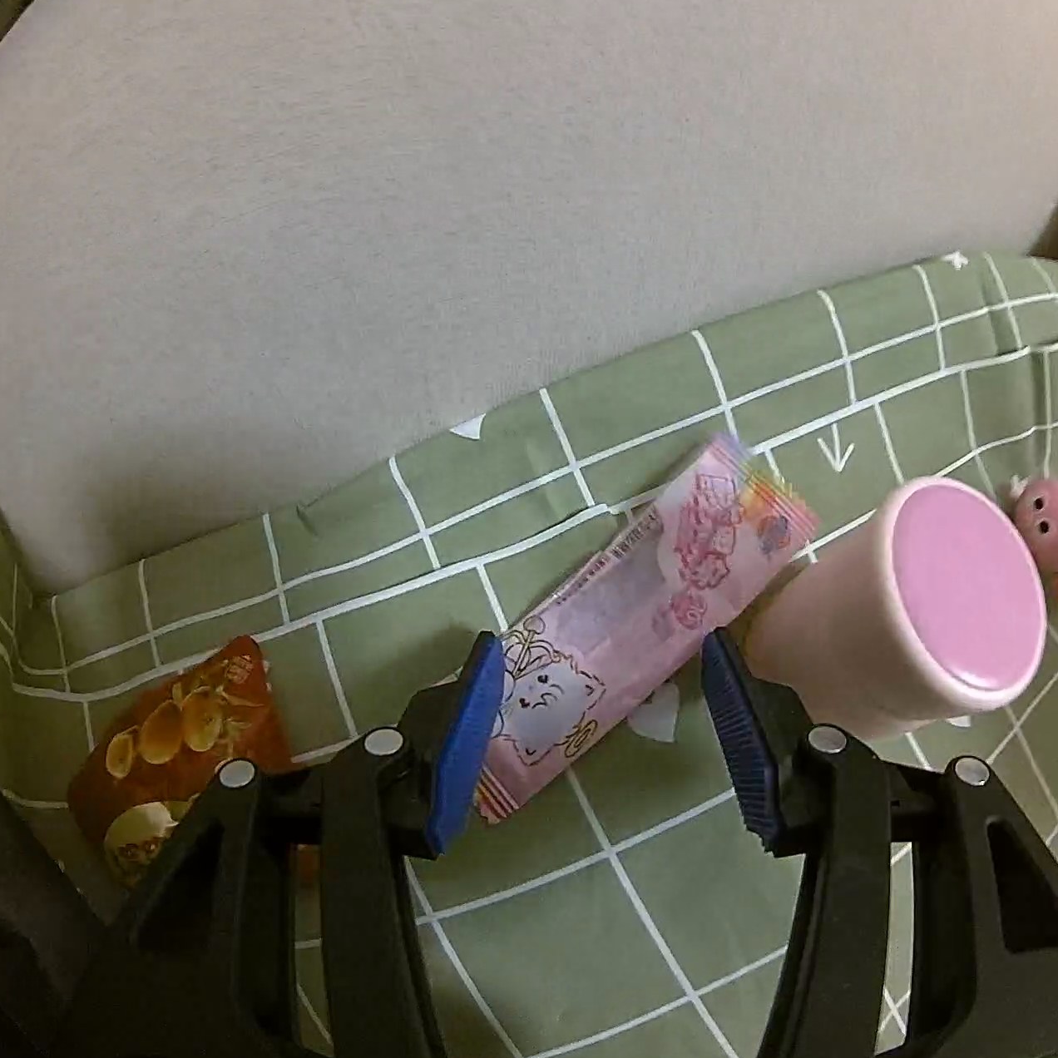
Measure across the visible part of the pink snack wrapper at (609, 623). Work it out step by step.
Physical size ≈ 3.3 cm
Endpoints: (568, 579), (663, 681)
Size in the image = √((663 − 568)² + (681 − 579)²) = 139 px
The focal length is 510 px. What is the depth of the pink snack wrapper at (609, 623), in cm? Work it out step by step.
Distance from the camera = focal length × physical size / size in the image = 510 × 3.3 / 139 = 12.1 cm
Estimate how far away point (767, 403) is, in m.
0.141
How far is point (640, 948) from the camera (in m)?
0.088
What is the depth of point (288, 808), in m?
0.061
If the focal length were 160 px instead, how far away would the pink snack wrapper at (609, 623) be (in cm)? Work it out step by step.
Distance from the camera = focal length × physical size / size in the image = 160 × 3.3 / 139 = 3.8 cm
